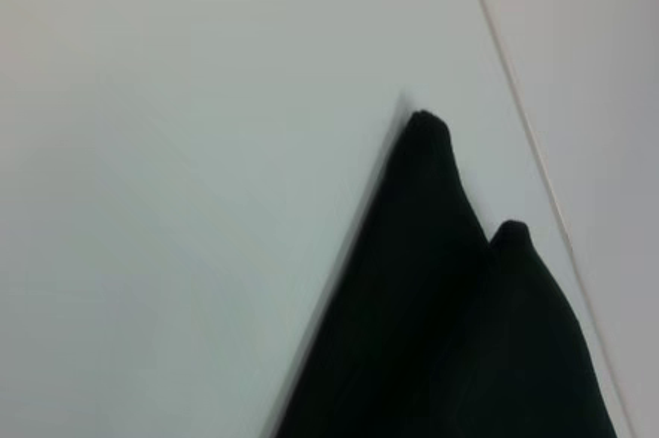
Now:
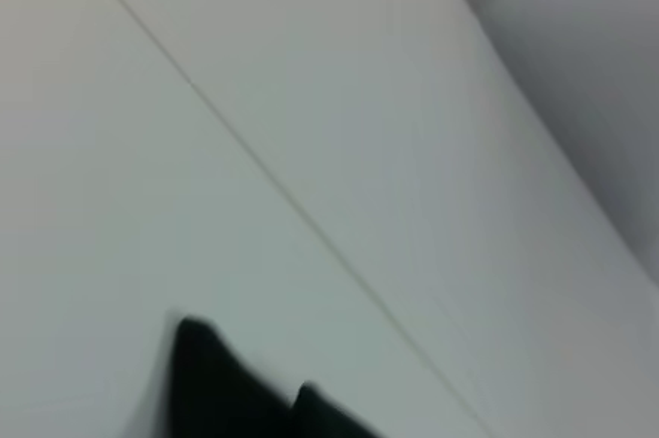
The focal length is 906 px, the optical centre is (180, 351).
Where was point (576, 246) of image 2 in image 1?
out of view
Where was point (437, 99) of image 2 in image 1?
out of view
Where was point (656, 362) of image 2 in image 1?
out of view
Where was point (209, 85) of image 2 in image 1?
out of view
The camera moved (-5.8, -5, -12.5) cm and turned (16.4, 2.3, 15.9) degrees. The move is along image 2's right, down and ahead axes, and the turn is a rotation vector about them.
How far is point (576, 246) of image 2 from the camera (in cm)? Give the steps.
In image 1: out of view, so can't triangulate
Estimated depth: about 81.8 cm
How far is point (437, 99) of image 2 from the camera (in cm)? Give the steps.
In image 1: out of view, so can't triangulate
Estimated depth: about 67.1 cm
